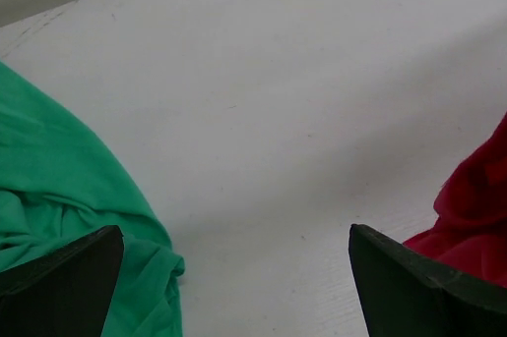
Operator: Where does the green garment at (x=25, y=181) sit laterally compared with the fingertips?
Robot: Best guess: 0.188 m left.
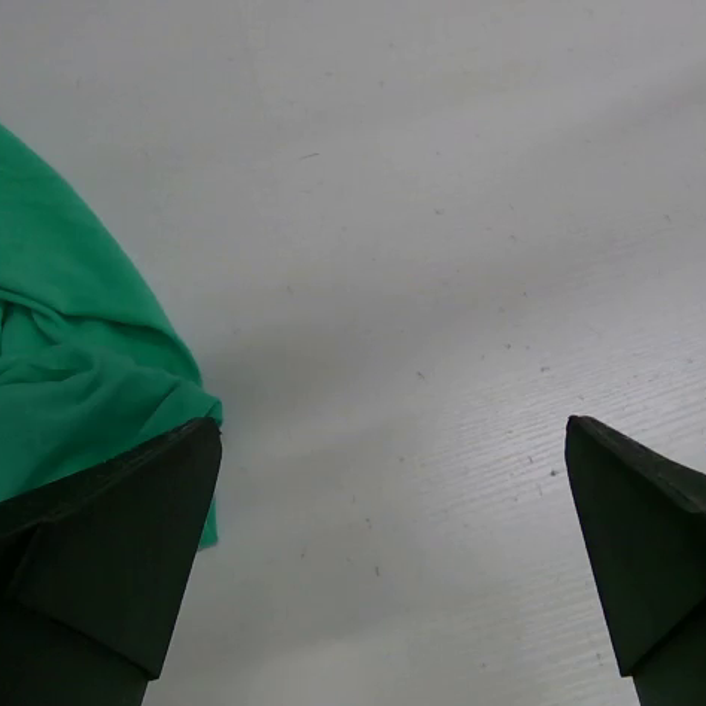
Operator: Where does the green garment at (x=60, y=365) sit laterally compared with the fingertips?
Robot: Best guess: 0.135 m left.
